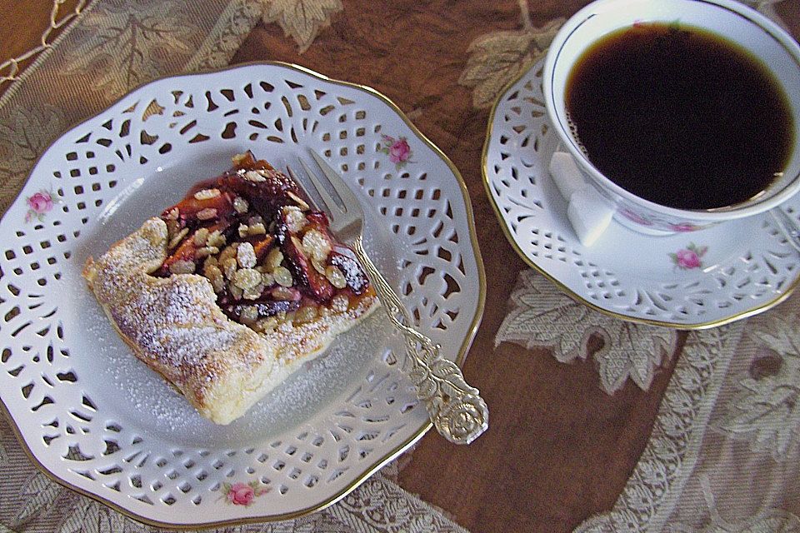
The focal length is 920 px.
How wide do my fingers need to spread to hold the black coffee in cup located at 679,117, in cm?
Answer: 9.5cm or so.
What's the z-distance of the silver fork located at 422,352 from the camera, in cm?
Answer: Close to 36.1cm.
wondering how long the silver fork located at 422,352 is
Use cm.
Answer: It's about 12.8cm long.
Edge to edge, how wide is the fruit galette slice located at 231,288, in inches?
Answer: Looks like 4.0in.
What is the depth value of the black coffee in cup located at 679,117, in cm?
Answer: Somewhere near 37.4cm.
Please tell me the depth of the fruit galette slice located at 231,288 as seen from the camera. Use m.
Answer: Close to 0.373m.
